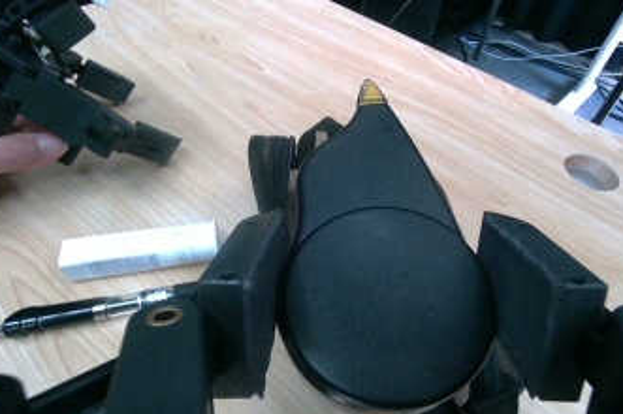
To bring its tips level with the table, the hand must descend 13.7 cm.
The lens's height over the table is 22.4 cm.
